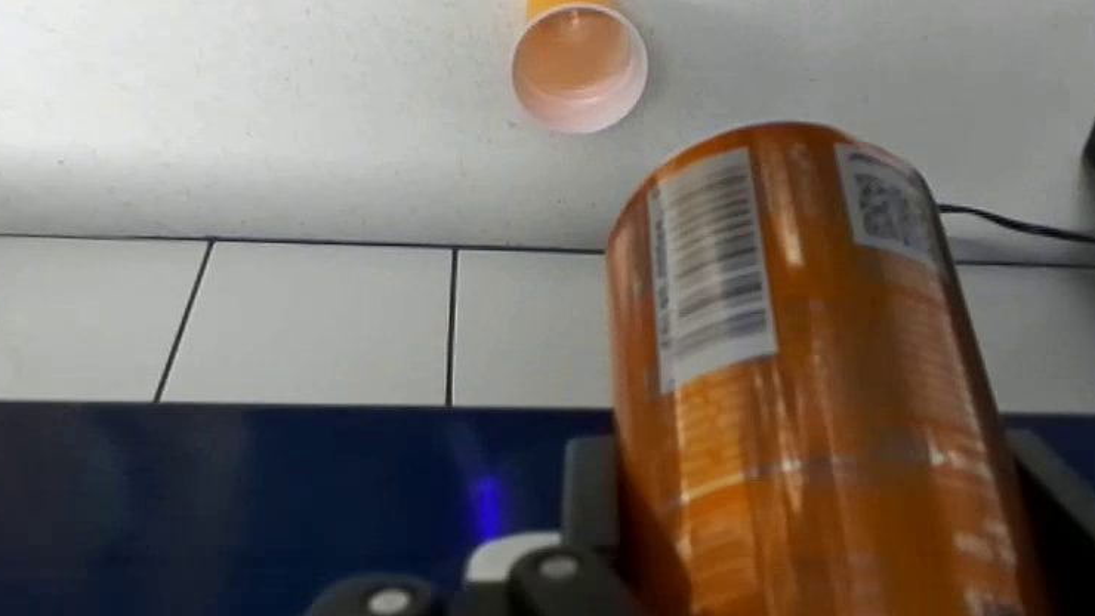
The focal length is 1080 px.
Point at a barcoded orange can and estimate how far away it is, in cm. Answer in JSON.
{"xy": [823, 514], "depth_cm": 12.8}
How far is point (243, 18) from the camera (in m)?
0.787
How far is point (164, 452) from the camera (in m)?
0.258
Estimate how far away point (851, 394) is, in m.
0.136
